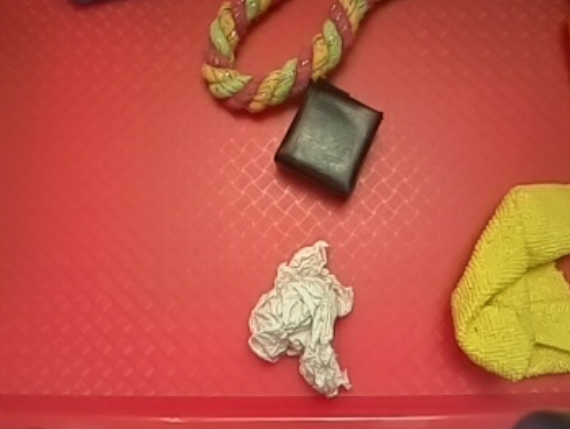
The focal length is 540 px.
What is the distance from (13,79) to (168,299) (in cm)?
16.3

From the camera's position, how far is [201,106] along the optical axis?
32.0cm

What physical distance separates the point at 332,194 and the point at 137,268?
0.12m

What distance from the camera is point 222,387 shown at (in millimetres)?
286

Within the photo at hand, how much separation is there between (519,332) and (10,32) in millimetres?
335

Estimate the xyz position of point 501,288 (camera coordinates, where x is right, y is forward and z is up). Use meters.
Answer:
(0.108, 0.268, -0.036)

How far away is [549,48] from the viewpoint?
320 mm

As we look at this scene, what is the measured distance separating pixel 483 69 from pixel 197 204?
7.13 inches

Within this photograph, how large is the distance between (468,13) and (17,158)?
0.909 feet

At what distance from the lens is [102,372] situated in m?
0.29

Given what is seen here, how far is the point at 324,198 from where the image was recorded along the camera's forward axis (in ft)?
1.01

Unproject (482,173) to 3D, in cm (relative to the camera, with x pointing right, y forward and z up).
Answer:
(11.0, 30.6, 2.3)

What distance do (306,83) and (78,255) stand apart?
161 mm

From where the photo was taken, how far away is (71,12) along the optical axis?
332 millimetres

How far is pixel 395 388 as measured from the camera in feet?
0.93

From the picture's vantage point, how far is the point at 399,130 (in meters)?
0.31

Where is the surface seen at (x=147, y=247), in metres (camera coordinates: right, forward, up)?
(-0.078, 0.304, -0.018)

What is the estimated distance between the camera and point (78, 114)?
318 millimetres
